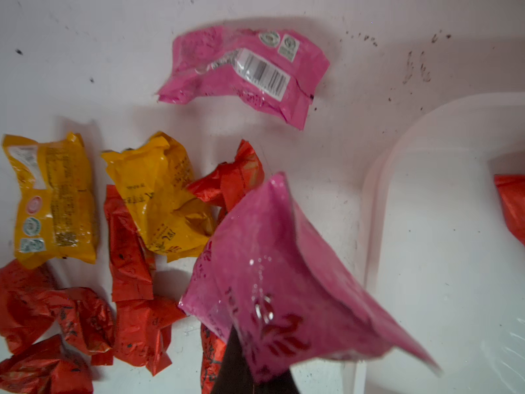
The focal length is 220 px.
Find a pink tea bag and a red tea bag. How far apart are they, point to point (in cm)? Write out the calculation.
Pink tea bag: at (268, 67), depth ≈ 13.8 cm
Red tea bag: at (21, 317), depth ≈ 20.5 cm
Difference across the image ≈ 29.1 cm
Depth difference = 20.5 − 13.8 = 6.7 cm
Straight-line distance = √(difference across the image² + depth difference²) = √(29.1² + 6.7²) = 29.9 cm
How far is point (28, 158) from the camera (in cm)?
18.2
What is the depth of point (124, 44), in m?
0.20
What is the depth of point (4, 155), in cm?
22.9
